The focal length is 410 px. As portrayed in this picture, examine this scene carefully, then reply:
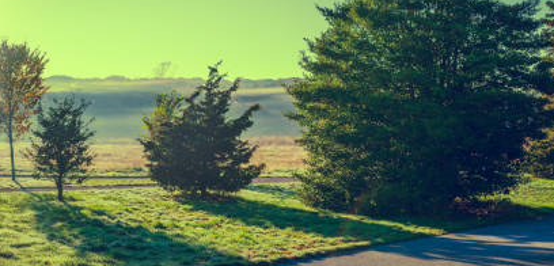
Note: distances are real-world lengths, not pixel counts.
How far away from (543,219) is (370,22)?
11.0 m

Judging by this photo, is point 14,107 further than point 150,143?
Yes

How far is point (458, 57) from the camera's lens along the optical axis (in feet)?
56.1

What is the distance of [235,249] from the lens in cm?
1032

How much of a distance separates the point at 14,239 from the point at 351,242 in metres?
8.55

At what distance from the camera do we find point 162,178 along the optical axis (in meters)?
19.7

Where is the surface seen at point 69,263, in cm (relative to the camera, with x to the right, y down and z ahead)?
(-417, 266, 860)

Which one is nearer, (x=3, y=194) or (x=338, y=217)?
(x=338, y=217)

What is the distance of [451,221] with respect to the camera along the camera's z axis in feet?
50.5

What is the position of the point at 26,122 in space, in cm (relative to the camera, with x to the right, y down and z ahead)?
(-1691, -67, 2924)

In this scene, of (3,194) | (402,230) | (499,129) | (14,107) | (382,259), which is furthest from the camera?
(14,107)

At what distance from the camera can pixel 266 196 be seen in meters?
23.5

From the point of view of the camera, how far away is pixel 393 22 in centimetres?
1698

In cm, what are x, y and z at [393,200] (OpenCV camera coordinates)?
(475, 274, 1640)

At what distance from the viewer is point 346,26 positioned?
1937 centimetres

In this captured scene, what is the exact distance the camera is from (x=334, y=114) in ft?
59.1

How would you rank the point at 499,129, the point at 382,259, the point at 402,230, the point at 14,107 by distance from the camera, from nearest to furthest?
the point at 382,259, the point at 402,230, the point at 499,129, the point at 14,107

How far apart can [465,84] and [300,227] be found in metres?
9.16

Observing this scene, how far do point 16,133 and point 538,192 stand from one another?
115 ft

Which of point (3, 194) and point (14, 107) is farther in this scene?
point (14, 107)

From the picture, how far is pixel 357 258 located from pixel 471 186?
31.0 feet

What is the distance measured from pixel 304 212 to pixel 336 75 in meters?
6.32

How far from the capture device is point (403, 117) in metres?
16.8
